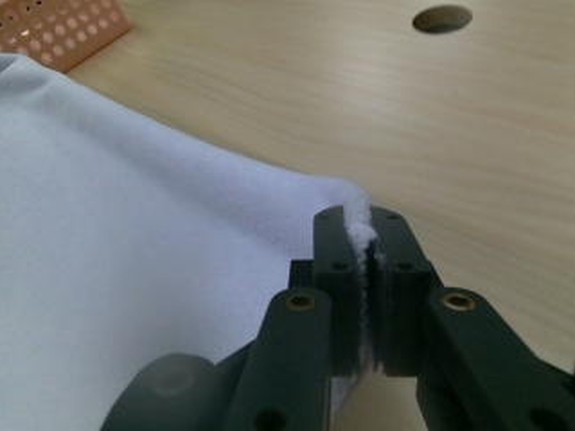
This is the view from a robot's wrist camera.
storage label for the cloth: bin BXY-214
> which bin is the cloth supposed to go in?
bin BXY-214
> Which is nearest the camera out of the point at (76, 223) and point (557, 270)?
point (557, 270)
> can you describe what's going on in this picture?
a dark gripper is pinching the edge of a pale bluish-grey cloth lying on a light wood-look surface. part of an orange-pink item with round holes shows in the top left corner, and there's a round hole in the surface near the top right.
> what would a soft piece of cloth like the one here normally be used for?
wiping or drying things
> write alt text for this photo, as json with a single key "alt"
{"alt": "a dark robotic gripper holding the edge of a pale cloth on a light wood-look surface"}
